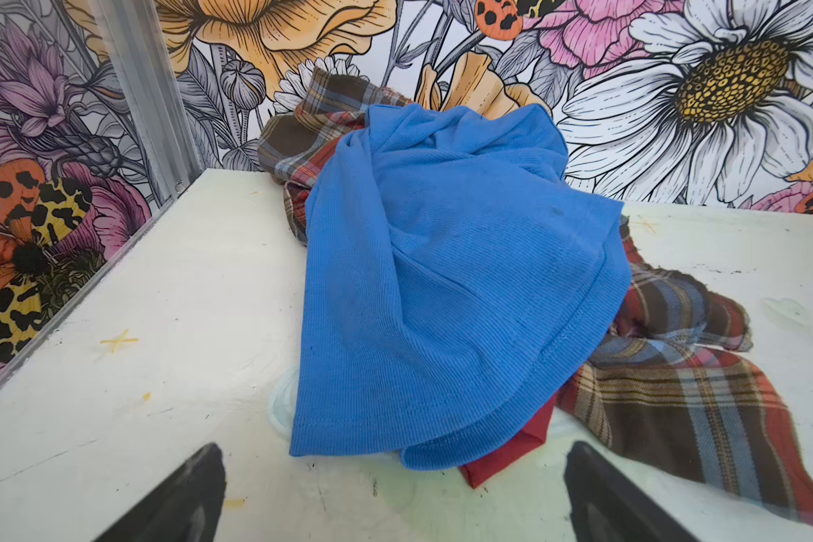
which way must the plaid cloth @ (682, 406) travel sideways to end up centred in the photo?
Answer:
left
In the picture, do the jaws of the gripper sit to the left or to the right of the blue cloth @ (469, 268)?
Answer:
left
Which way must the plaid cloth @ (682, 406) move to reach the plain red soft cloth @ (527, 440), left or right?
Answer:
left
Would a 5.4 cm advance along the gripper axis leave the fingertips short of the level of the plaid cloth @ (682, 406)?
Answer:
yep
